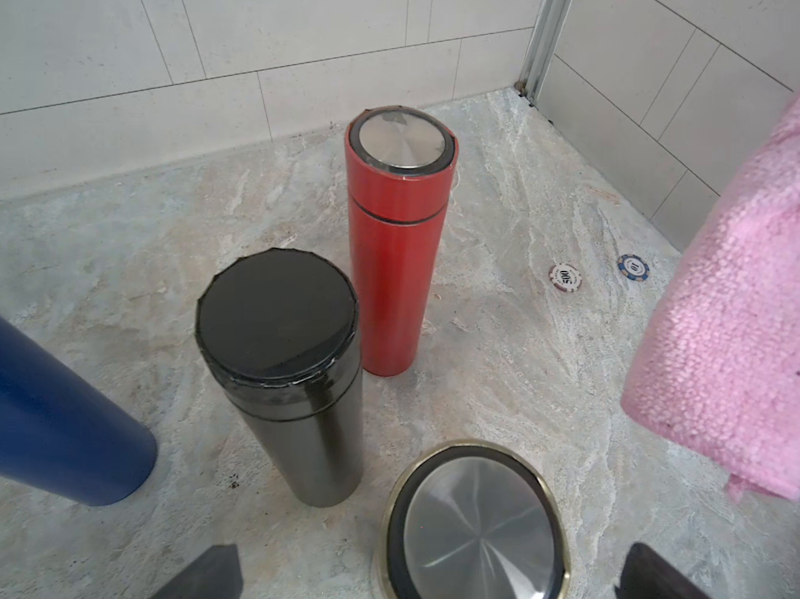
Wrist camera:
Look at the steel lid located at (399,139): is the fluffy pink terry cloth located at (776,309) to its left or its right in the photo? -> right
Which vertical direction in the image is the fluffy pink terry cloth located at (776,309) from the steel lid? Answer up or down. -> down
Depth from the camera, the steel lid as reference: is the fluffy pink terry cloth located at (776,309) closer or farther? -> closer
